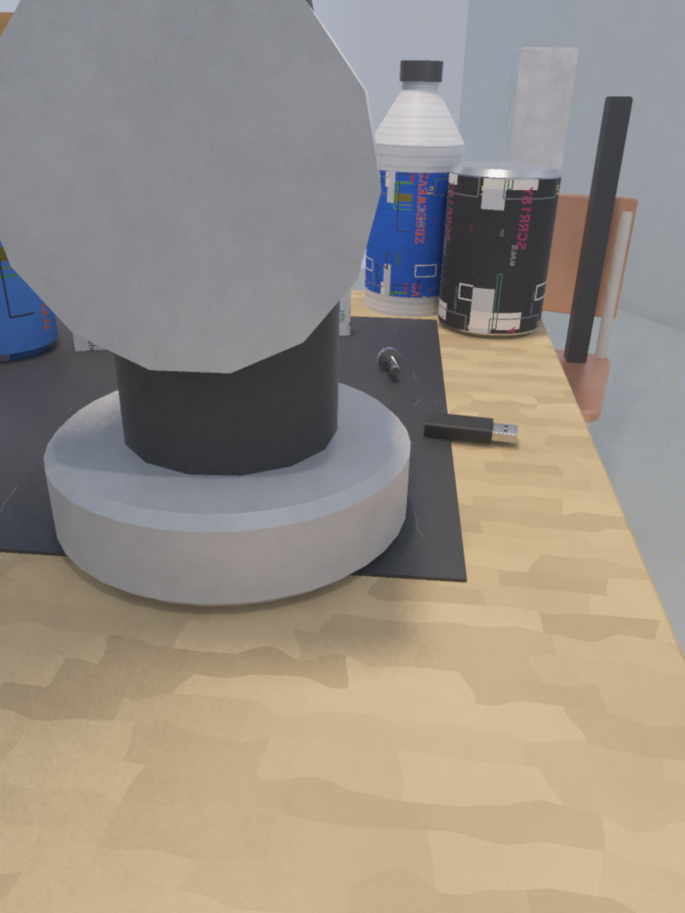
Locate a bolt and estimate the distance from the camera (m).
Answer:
(390, 360), 0.430 m

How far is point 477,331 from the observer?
504mm

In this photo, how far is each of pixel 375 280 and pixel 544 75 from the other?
184.2cm

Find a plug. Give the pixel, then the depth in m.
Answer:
[468, 429], 0.350 m

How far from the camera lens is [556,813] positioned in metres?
0.17

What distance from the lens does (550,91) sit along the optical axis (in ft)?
6.77

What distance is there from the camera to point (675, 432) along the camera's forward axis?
8.502 feet

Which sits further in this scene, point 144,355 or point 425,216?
point 425,216

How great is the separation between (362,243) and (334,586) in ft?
0.38

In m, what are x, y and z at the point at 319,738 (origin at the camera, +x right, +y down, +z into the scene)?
(-0.006, 0.074, 0.192)

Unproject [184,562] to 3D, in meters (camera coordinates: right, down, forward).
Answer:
(-0.049, 0.033, 0.226)

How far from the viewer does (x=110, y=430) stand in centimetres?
27.5

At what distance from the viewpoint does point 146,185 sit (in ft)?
0.61

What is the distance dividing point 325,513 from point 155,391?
6.8 centimetres

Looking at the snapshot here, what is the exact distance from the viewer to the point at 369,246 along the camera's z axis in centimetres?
55.2

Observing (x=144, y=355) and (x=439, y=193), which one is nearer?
(x=144, y=355)

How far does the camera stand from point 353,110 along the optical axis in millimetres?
178

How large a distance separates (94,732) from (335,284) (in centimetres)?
13.5

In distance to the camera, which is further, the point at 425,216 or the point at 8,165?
the point at 425,216
